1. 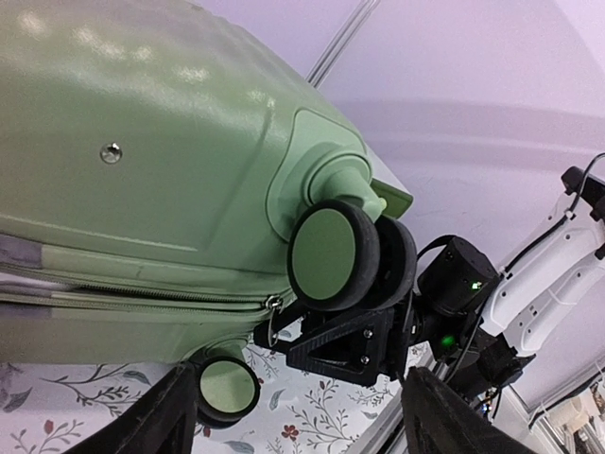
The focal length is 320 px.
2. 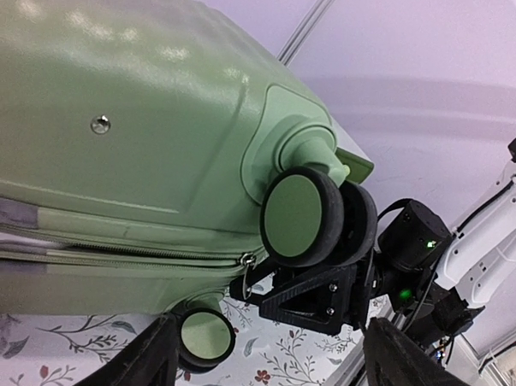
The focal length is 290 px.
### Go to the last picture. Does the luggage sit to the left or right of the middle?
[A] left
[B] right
[A]

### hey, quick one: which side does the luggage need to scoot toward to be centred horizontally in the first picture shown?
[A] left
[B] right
[B]

